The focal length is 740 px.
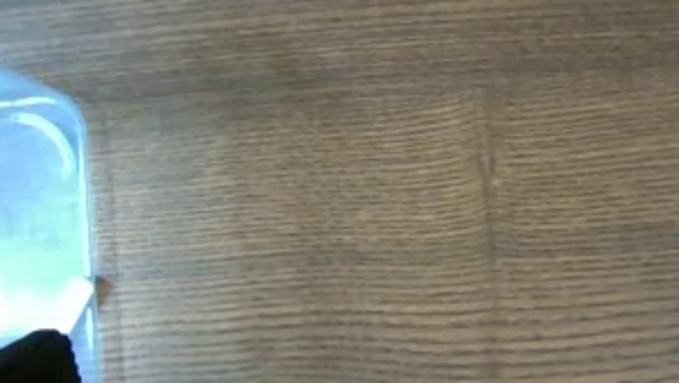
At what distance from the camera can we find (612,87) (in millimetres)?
230

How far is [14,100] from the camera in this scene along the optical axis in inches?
10.56

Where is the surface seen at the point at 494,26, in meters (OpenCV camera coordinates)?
(0.052, -0.056, 0.239)

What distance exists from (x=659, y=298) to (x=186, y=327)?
152 millimetres

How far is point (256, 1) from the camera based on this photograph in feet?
0.843

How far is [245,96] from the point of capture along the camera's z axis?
255mm

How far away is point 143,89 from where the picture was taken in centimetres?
26.3

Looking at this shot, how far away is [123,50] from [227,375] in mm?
116

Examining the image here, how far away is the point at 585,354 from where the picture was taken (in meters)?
0.227

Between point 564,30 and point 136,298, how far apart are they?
0.549ft

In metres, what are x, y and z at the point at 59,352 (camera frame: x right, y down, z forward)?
(-0.034, 0.019, 0.099)

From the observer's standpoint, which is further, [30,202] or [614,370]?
[30,202]

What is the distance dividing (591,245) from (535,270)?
0.020 m

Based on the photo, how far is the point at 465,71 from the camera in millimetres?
240

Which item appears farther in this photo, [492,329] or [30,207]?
[30,207]

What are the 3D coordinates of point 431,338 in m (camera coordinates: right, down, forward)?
(0.030, 0.046, 0.237)

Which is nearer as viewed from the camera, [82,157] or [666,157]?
[666,157]

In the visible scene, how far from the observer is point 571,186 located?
9.09 inches

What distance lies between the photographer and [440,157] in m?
0.240

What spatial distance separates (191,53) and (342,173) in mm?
69

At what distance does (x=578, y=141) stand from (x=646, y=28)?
1.76 inches
